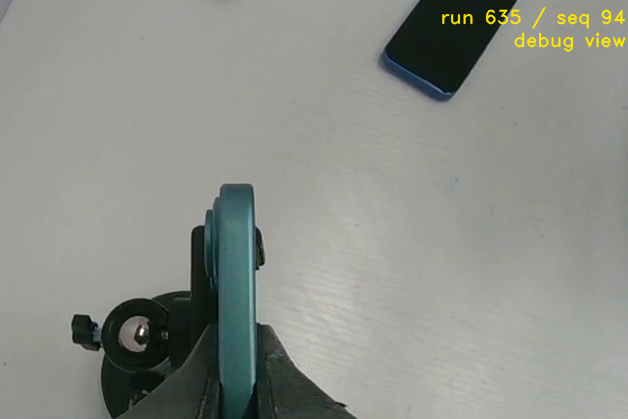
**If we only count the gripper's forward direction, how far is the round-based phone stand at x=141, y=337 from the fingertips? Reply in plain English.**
The approach-axis offset between the TCP and the round-based phone stand at x=141, y=337 is 18 millimetres.

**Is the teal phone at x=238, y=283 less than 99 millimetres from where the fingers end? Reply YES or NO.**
YES

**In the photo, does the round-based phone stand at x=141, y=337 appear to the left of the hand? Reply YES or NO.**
YES

